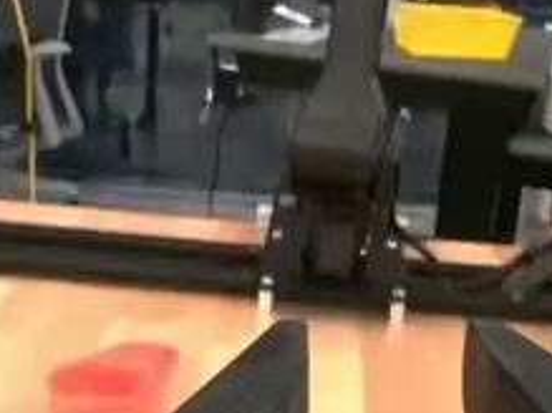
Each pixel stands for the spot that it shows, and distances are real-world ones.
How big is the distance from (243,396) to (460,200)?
3.343 feet

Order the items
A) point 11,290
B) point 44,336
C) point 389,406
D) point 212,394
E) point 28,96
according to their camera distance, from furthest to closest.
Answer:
1. point 28,96
2. point 11,290
3. point 44,336
4. point 389,406
5. point 212,394

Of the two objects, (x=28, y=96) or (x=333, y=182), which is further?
(x=28, y=96)

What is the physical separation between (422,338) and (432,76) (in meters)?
0.46

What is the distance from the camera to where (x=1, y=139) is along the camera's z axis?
2708 millimetres

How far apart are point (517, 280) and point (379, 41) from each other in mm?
225

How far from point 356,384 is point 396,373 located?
0.111ft

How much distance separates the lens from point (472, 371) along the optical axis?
0.321 ft

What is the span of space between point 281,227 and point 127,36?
116.21 inches

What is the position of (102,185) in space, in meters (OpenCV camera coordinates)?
(-0.734, -0.090, 3.488)

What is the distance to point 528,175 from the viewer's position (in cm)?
101.2

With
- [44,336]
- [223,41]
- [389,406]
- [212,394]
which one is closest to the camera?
[212,394]

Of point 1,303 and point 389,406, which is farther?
point 1,303

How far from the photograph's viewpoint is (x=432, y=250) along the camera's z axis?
0.79 metres

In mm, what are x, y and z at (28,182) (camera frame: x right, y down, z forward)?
(-820, -79, 2743)

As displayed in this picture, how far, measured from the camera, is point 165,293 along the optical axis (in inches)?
26.59

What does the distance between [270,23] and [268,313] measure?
637mm

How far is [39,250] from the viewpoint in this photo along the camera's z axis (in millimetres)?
710

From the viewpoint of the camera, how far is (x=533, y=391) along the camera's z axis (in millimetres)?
80

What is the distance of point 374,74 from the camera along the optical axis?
64.4cm

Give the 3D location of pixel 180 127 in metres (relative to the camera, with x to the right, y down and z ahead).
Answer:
(-0.412, -0.344, 3.559)

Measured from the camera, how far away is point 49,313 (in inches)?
24.72

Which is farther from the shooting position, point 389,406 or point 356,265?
point 356,265
